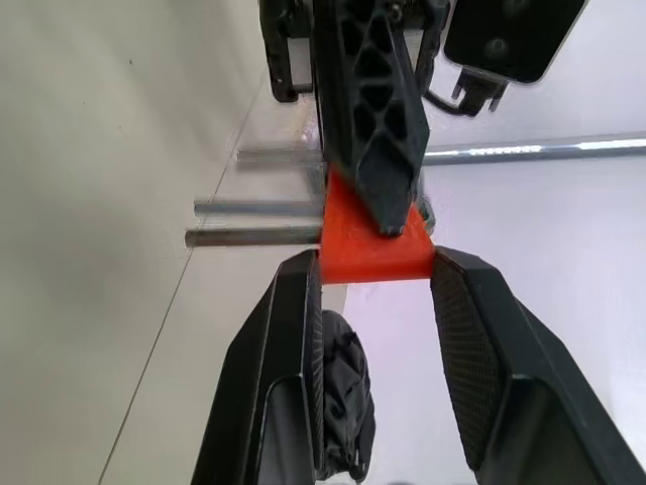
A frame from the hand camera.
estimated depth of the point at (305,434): 6 cm
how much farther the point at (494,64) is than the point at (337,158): 4 cm
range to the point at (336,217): 10 cm
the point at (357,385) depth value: 49 cm
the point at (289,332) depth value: 7 cm
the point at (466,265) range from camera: 8 cm
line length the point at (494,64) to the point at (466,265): 10 cm
